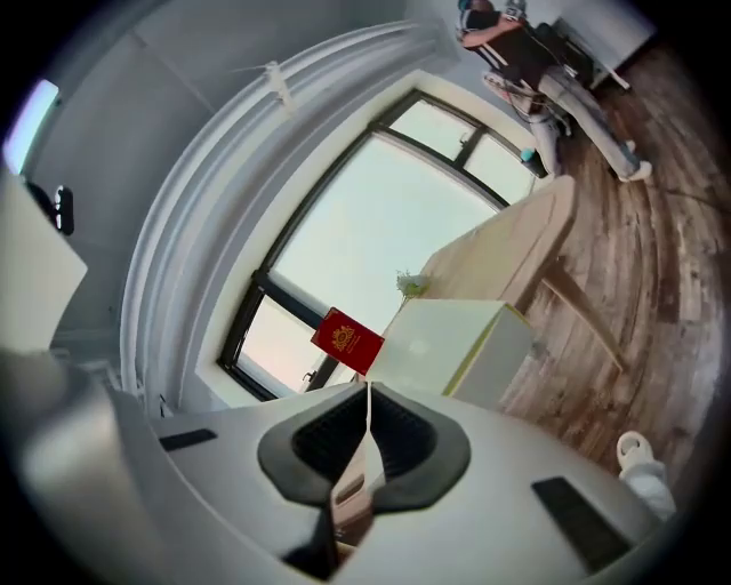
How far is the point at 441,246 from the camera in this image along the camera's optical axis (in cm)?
128.4

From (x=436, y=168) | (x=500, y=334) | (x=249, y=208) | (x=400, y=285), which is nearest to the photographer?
(x=500, y=334)

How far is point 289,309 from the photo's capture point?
120.7 cm

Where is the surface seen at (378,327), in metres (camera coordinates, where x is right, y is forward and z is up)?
(0.078, 1.297, -0.241)

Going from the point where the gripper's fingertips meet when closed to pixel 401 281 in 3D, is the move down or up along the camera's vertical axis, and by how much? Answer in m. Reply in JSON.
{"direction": "up", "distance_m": 0.108}

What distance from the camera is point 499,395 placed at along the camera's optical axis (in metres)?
0.126

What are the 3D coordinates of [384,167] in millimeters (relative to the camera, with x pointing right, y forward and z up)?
(139, 1294, 1122)

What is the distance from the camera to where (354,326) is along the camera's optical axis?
66.4 centimetres

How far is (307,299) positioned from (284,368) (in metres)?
0.622

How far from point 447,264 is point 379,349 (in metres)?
0.403

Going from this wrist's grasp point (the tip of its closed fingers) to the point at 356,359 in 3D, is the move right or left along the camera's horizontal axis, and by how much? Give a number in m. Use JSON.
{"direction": "left", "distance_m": 0.038}

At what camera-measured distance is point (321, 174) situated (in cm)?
122.8

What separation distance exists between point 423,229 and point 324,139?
1.002 meters

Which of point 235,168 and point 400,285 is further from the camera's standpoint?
point 235,168

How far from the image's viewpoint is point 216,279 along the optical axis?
0.989 meters

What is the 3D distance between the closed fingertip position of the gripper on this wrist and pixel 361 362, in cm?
58.8

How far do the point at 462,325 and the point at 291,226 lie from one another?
1431 millimetres

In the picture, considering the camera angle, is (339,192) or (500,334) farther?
(339,192)

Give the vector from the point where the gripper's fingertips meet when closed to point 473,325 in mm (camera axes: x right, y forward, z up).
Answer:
(111, 47, 24)

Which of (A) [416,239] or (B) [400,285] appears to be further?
(A) [416,239]

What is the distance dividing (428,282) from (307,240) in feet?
3.526

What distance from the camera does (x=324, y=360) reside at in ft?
4.128

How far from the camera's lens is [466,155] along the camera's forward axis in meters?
1.215

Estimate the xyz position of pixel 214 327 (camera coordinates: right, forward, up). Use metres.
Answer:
(-1.182, 1.048, -0.242)

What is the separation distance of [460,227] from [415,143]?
0.854 meters

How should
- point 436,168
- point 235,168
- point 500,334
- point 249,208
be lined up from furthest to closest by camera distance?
point 436,168 → point 249,208 → point 235,168 → point 500,334

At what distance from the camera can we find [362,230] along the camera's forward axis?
1298mm
